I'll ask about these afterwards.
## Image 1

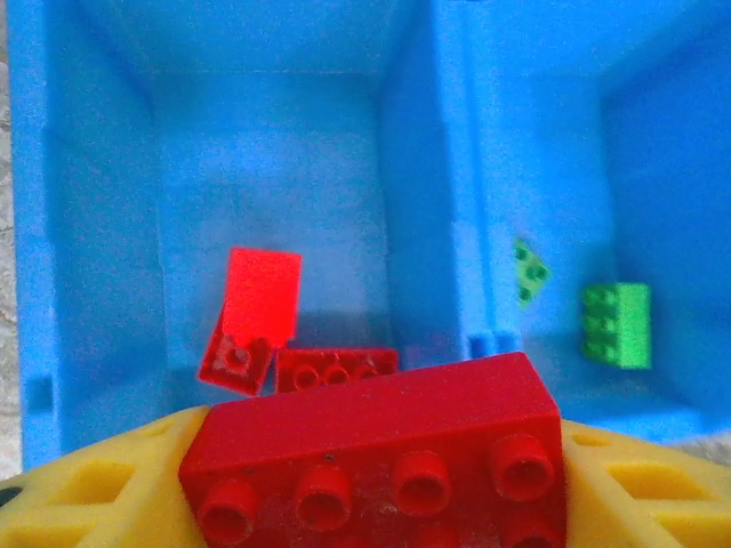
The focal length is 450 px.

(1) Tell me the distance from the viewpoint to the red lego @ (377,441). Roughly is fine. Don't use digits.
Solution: Sixty-six millimetres.
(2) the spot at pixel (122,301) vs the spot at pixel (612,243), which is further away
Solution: The spot at pixel (612,243).
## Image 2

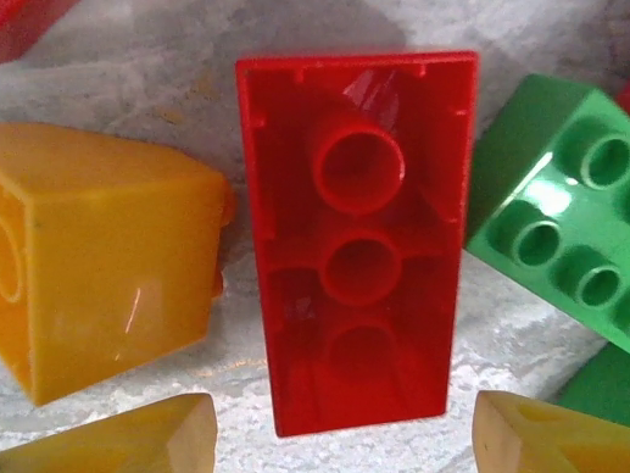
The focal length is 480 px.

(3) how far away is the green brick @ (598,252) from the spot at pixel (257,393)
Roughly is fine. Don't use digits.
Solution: Seventy-seven millimetres.
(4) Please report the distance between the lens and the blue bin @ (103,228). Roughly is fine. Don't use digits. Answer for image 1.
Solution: One hundred seventy-six millimetres.
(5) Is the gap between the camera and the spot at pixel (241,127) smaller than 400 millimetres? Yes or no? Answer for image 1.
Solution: Yes.
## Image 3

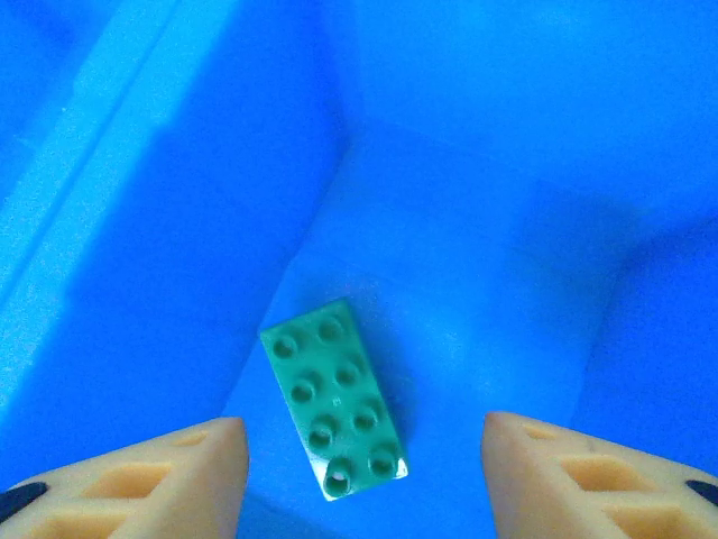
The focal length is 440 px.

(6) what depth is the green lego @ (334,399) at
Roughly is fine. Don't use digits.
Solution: One hundred fifty-eight millimetres.
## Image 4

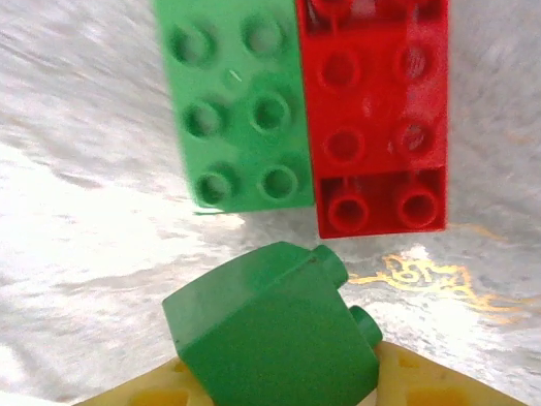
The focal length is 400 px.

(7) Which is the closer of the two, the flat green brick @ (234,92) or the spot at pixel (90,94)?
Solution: The flat green brick @ (234,92).
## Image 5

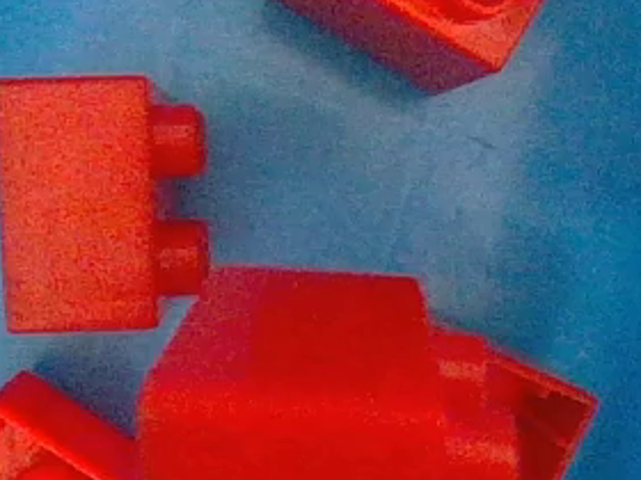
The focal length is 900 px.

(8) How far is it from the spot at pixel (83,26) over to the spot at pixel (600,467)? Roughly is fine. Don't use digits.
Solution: One hundred eight millimetres.
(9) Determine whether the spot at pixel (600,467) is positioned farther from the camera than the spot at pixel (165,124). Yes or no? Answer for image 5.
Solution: Yes.
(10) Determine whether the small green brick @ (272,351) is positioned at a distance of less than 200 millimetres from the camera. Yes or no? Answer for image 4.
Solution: Yes.
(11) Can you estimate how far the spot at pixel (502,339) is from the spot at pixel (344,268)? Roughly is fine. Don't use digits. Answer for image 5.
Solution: Twenty-nine millimetres.
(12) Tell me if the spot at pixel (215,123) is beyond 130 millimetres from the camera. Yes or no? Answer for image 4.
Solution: No.
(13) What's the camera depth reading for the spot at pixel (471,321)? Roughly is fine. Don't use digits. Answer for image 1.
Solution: One hundred sixty millimetres.
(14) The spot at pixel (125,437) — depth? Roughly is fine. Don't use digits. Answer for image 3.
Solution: One hundred nineteen millimetres.
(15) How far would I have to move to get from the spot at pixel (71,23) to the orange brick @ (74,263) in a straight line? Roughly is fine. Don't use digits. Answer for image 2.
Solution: Forty millimetres.
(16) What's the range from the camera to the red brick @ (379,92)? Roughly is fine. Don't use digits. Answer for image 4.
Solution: Eighty-nine millimetres.
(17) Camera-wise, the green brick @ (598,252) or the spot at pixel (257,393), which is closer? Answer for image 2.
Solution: The green brick @ (598,252).
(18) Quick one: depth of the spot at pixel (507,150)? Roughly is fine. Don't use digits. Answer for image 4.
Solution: One hundred six millimetres.
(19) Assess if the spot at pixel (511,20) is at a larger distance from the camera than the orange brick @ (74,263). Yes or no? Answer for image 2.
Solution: Yes.
